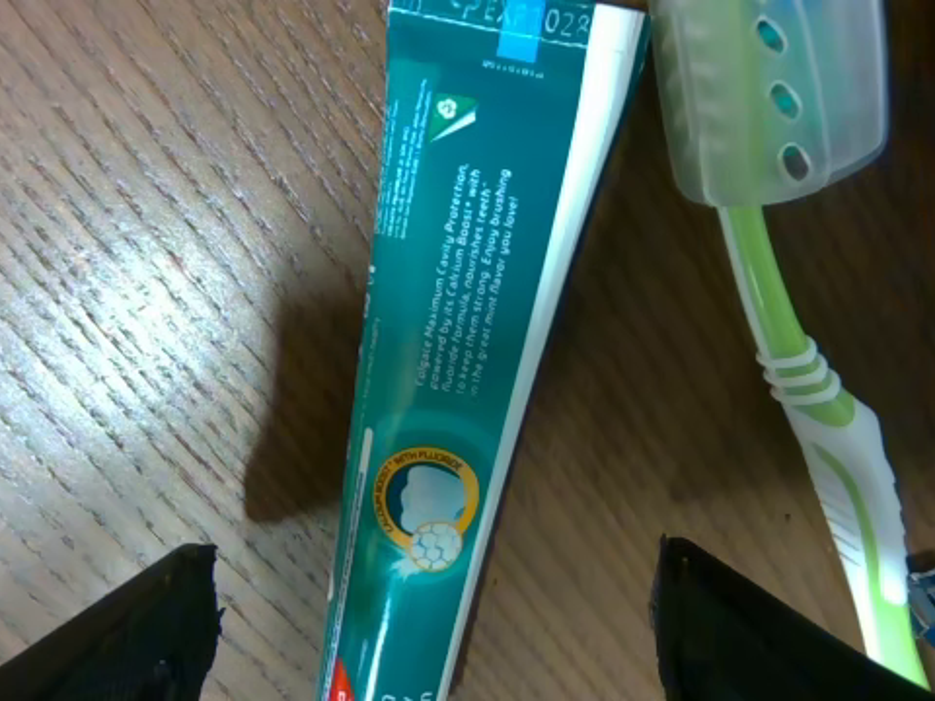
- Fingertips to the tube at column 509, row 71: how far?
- My estimate: 0.072m.
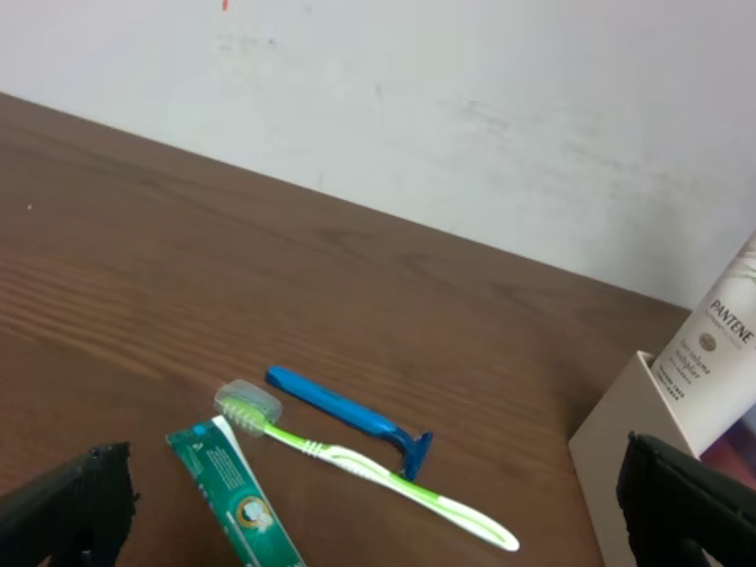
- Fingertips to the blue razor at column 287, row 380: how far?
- My estimate: 0.238m.
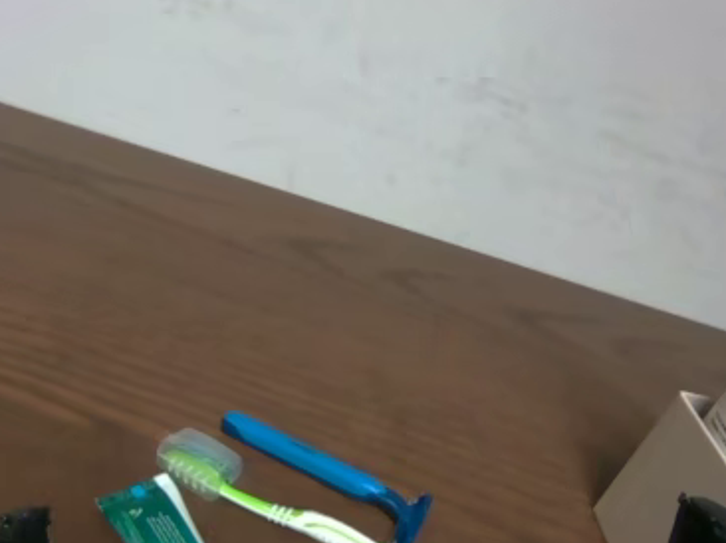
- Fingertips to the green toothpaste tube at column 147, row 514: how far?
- My estimate: 0.201m.
